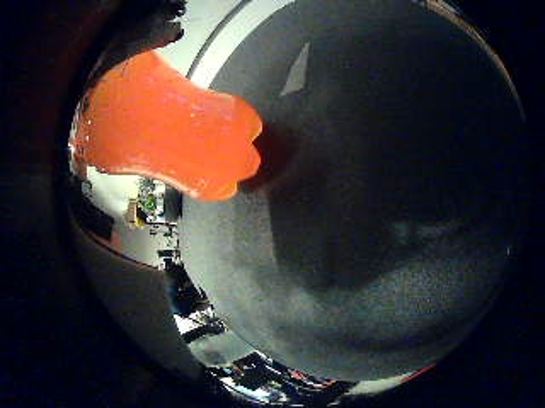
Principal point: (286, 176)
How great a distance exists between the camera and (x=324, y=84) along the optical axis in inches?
2.68

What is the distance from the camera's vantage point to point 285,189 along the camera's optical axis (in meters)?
0.07

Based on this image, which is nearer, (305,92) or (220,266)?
(305,92)

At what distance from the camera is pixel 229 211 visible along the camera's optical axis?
0.12 m

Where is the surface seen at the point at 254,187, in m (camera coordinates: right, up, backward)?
(-0.030, -0.011, -0.093)

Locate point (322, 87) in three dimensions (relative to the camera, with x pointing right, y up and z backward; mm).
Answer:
(17, 52, -69)

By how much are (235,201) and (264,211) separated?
0.04m

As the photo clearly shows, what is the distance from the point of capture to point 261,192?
8.8cm

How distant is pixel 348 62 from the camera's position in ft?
0.20

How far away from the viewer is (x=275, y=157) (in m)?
0.09

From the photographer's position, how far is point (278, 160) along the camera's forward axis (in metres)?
0.08

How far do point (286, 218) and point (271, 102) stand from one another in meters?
0.09

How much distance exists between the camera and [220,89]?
261 mm

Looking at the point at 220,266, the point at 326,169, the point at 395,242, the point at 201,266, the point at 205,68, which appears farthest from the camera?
the point at 205,68

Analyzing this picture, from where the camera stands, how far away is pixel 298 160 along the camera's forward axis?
72mm

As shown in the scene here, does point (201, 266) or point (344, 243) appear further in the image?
point (201, 266)

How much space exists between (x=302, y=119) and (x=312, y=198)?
4.6cm

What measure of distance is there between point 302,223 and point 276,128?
0.07 m

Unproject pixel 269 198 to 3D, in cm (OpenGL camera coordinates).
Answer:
(-1.6, -1.6, -8.2)

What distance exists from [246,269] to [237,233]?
32mm

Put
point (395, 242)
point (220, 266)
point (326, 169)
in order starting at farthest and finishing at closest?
1. point (220, 266)
2. point (326, 169)
3. point (395, 242)

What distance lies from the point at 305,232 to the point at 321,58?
0.375 ft

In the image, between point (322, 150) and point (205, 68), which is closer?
point (322, 150)
